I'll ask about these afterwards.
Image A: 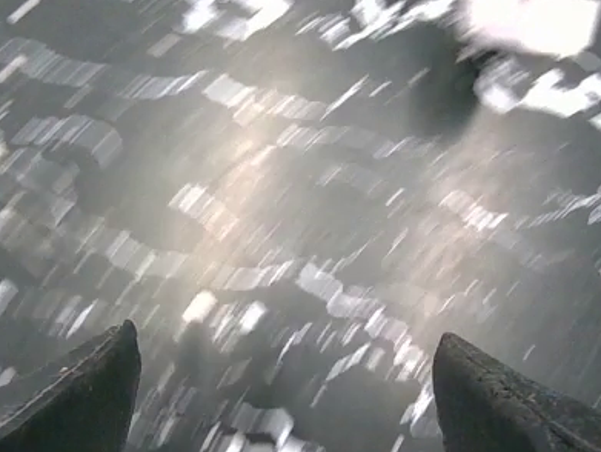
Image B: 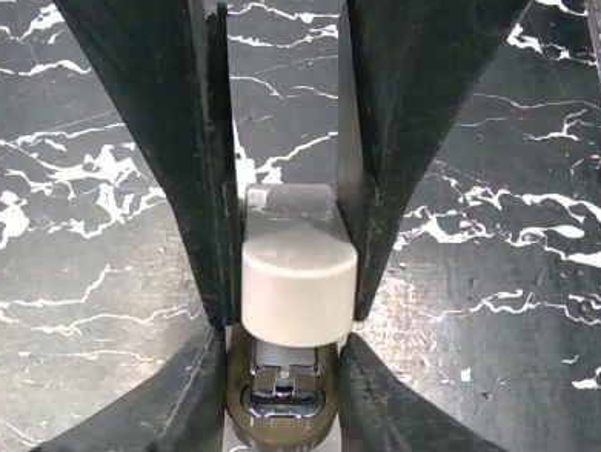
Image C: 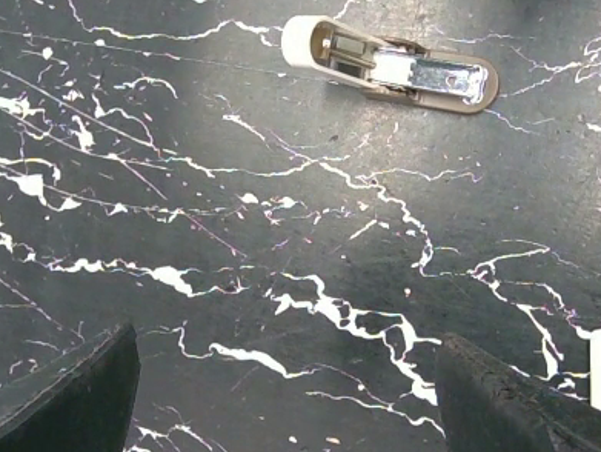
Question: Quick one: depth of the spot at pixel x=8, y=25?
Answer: 0.371 meters.

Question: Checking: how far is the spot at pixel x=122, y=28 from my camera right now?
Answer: 0.353 meters.

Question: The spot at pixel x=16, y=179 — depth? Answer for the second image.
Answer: 0.296 meters.

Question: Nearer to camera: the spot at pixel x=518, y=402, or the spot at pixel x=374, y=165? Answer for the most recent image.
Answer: The spot at pixel x=518, y=402.

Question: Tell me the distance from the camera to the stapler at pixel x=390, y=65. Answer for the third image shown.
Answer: 0.299 meters.

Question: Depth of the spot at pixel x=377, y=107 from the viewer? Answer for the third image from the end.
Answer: 0.267 meters.

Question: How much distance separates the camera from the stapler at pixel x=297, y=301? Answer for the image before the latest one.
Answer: 0.107 meters.

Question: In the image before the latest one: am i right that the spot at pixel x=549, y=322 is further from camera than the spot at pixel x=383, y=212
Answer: Yes.

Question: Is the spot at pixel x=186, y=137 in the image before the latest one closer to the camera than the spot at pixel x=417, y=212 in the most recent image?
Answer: Yes.

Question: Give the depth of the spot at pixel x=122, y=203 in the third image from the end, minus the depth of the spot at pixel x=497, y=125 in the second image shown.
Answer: -0.089 meters.

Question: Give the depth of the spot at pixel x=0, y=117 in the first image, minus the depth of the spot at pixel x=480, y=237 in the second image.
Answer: -0.057 meters.

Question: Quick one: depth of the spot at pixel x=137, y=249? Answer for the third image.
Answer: 0.362 meters.

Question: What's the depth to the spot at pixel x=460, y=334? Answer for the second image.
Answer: 0.286 meters.

